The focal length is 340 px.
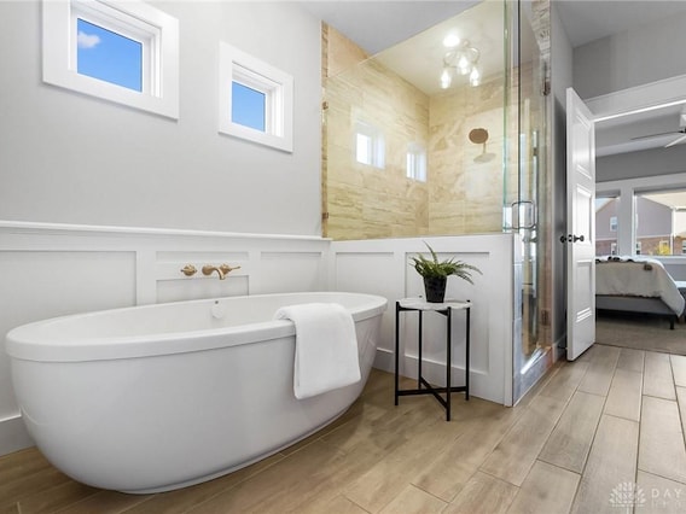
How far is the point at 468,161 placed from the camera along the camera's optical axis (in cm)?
295

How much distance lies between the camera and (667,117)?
4.61 meters

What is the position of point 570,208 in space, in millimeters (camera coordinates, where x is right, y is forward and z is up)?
(1780, 2610, 382)

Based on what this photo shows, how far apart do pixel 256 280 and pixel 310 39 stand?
1.94 meters

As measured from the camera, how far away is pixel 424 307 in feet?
5.72

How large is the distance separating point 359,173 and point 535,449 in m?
2.34

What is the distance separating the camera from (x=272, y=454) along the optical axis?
1.38m

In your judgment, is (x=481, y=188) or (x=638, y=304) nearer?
(x=481, y=188)

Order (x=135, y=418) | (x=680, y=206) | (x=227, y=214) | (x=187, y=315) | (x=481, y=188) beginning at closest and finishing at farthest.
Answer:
(x=135, y=418) → (x=187, y=315) → (x=227, y=214) → (x=481, y=188) → (x=680, y=206)

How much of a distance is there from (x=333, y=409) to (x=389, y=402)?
0.42m

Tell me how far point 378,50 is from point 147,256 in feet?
8.95

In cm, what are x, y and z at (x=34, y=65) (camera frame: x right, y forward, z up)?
(-132, 154, 82)

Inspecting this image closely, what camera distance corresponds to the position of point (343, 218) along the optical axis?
2848 mm

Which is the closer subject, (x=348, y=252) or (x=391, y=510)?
(x=391, y=510)

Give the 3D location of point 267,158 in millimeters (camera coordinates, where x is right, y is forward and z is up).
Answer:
(-525, 2441, 691)

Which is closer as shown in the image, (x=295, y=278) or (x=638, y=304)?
(x=295, y=278)

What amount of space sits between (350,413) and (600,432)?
1.13 metres

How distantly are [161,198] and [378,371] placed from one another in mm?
1718

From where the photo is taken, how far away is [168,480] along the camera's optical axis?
3.77 feet

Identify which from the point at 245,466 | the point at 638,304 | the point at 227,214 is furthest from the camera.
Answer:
the point at 638,304

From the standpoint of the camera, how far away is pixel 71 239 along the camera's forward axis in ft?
5.32

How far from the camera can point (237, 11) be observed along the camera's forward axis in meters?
2.25

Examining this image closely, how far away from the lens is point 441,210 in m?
3.19
